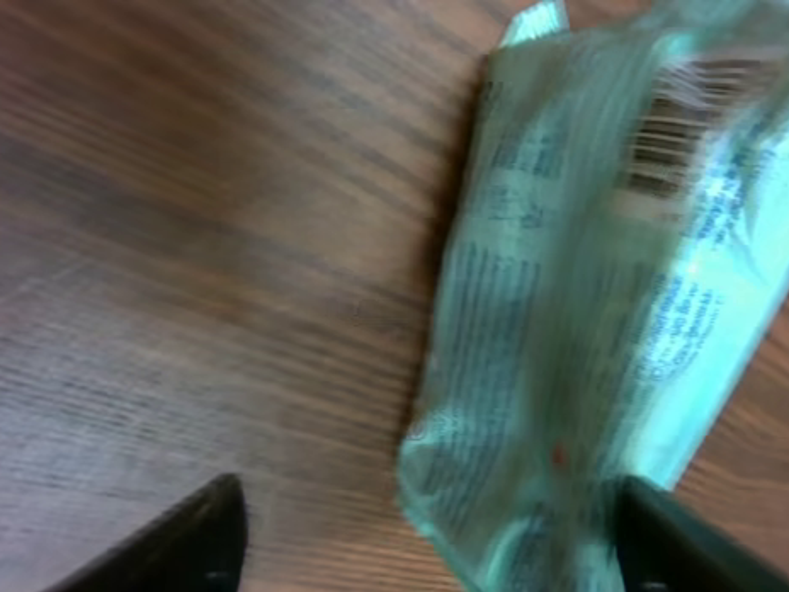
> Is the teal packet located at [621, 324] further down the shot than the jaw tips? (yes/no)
No.
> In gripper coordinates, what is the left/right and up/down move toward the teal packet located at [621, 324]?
Right by 3.1 cm, up by 3.1 cm.
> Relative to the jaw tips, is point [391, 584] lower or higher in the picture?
Lower.
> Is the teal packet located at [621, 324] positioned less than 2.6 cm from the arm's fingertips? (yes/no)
No.
